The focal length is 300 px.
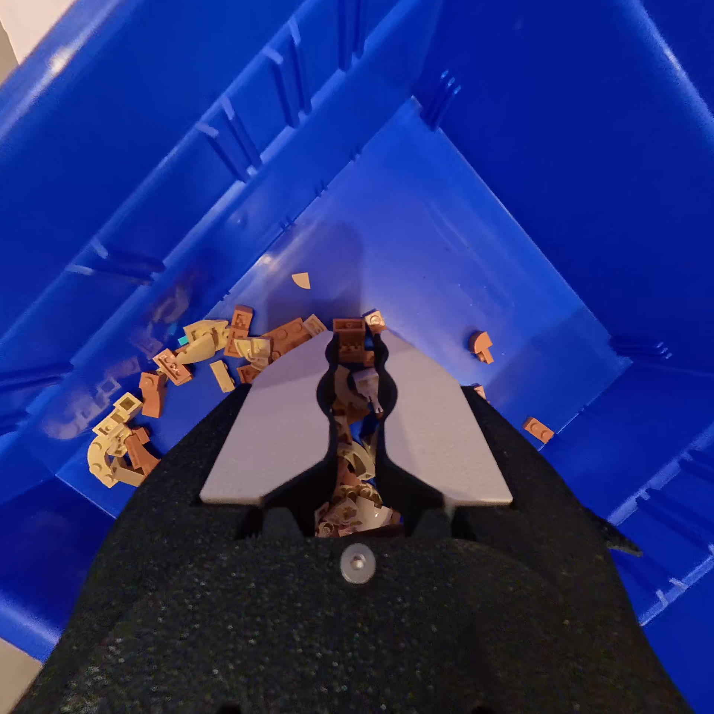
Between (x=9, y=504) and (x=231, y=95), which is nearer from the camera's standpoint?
(x=231, y=95)

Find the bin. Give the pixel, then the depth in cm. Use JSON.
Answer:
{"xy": [502, 116], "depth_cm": 11.7}

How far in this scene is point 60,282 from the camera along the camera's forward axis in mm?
74

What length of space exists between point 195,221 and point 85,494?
162mm

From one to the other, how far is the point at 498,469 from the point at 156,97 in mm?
107

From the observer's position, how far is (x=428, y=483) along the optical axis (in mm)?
66

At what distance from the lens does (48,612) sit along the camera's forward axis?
0.122 m

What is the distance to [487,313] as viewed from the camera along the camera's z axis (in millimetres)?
159

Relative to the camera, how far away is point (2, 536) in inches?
5.01

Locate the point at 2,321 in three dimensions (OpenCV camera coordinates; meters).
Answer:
(-0.083, -0.008, 0.070)

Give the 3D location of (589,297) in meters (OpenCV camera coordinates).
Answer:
(0.121, -0.031, 0.156)

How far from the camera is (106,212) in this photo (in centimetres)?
6.9

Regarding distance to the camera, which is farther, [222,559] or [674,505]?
[674,505]

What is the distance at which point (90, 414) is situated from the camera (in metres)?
0.137

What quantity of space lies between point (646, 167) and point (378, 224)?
0.098 m

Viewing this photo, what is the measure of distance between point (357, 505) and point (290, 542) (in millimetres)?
119

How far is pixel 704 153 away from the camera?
0.084 m

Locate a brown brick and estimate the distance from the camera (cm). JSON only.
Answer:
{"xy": [347, 326], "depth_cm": 14.6}
